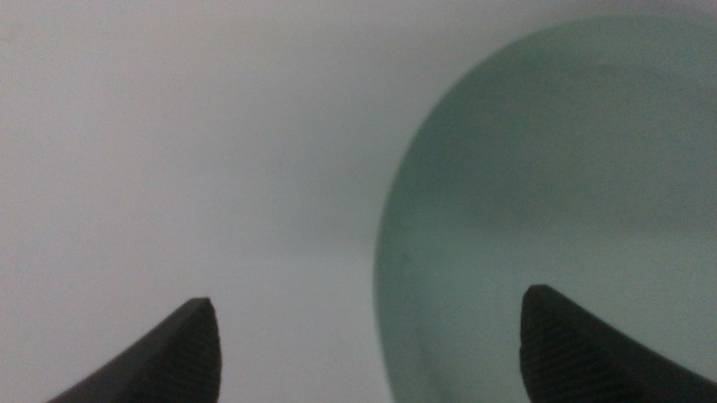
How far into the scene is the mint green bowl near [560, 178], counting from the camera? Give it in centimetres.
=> 17.8cm.
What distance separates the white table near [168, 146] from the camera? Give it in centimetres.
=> 17.1cm.
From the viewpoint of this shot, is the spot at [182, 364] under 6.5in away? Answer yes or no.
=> Yes.
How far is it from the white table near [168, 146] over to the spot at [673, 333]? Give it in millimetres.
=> 179mm.
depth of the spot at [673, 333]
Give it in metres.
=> 0.168m.
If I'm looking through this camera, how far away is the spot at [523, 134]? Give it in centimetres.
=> 18.0cm.
